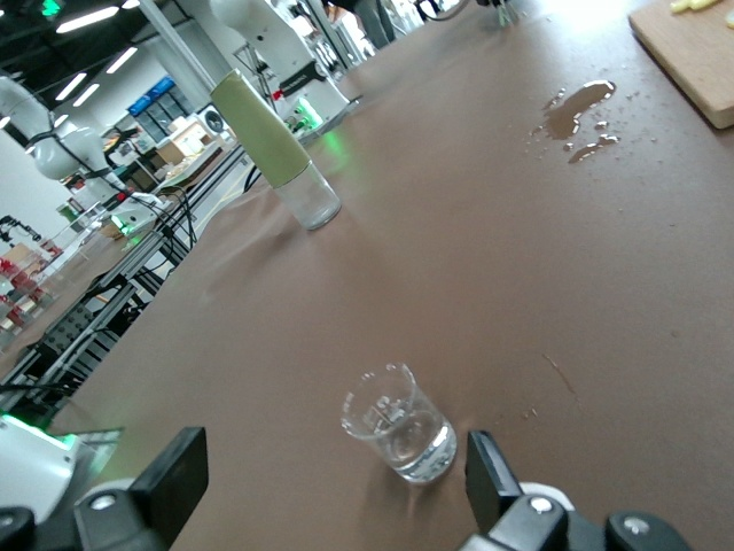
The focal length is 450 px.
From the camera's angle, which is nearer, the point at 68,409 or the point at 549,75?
the point at 549,75

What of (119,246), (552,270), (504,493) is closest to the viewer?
(504,493)

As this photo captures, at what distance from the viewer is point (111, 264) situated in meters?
1.465

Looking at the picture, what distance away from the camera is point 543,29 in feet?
2.573

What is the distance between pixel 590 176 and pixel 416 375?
0.240 m

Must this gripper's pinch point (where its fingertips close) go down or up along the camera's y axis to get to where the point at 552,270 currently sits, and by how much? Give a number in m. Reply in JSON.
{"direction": "up", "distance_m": 0.065}

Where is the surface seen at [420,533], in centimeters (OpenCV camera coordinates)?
(2.7, 14.0, 24.2)

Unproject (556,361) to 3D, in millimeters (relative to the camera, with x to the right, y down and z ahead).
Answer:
(116, 52, 275)

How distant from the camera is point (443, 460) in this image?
26.1 cm

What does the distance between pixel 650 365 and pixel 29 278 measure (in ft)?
6.069

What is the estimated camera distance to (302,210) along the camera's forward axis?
65.1 centimetres

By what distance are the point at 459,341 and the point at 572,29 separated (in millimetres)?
634

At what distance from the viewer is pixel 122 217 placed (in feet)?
5.456

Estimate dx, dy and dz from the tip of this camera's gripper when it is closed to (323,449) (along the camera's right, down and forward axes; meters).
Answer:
(-0.023, 0.067, 0.162)

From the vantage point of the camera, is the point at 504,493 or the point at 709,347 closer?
the point at 504,493

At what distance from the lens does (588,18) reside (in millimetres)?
696

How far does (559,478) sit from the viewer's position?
0.734 ft

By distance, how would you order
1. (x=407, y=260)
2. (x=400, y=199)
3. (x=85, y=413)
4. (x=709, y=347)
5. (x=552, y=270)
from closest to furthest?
(x=709, y=347) → (x=552, y=270) → (x=407, y=260) → (x=400, y=199) → (x=85, y=413)

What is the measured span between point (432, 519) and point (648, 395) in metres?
0.133

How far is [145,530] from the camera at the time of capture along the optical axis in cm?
8.7

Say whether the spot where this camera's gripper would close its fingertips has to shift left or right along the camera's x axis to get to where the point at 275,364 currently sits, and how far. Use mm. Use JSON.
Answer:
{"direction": "left", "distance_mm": 84}

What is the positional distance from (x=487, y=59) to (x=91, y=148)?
57.41 inches

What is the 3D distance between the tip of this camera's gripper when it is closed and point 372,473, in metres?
0.142

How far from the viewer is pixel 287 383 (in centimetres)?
41.4

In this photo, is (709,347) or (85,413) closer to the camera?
(709,347)

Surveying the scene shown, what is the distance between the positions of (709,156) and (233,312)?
0.537 metres

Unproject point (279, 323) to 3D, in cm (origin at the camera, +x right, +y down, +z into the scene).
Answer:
(-10.4, 5.2, 51.0)
